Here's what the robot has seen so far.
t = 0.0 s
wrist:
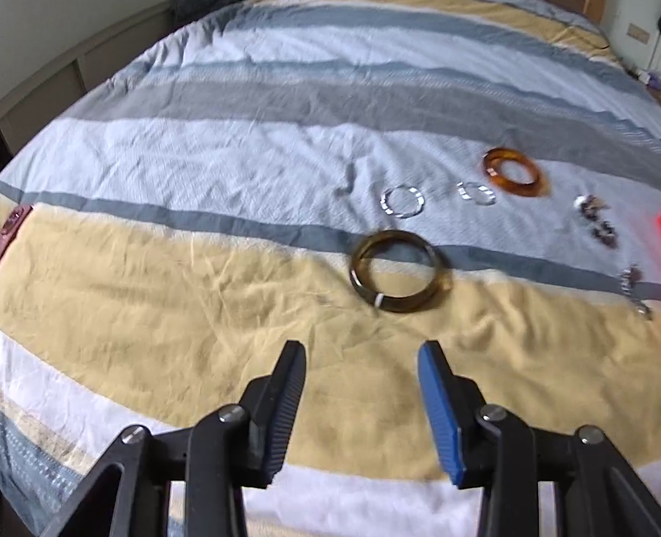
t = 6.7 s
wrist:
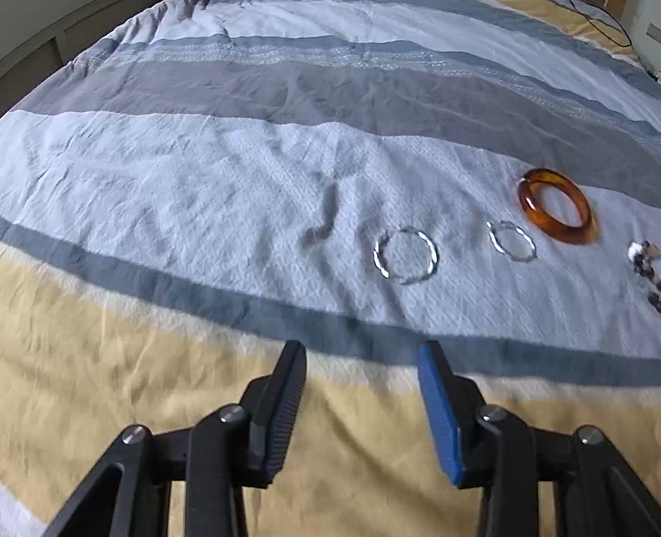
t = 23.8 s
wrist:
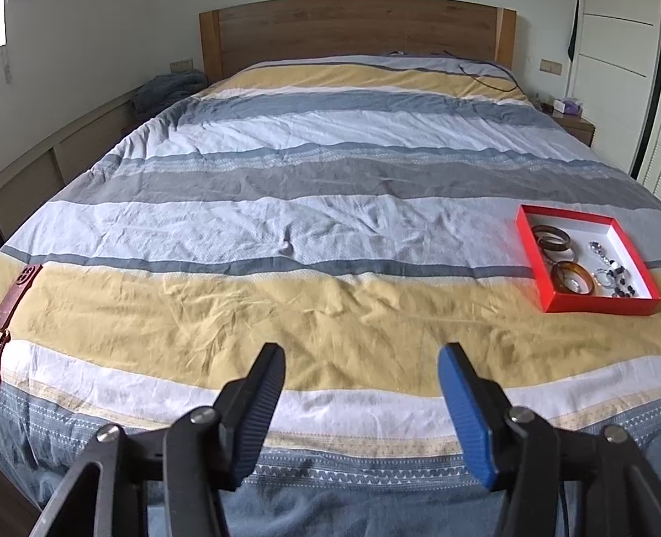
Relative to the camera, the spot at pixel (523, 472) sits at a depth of 2.1 inches.
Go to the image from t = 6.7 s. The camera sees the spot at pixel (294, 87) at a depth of 13.3 inches.
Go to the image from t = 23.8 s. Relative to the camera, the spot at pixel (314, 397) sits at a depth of 12.0 inches.
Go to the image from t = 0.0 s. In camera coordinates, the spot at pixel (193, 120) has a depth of 17.2 inches.
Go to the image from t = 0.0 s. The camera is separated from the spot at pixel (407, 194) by 12.6 inches.
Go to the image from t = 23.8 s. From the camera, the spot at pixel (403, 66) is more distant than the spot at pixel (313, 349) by 41.8 inches.
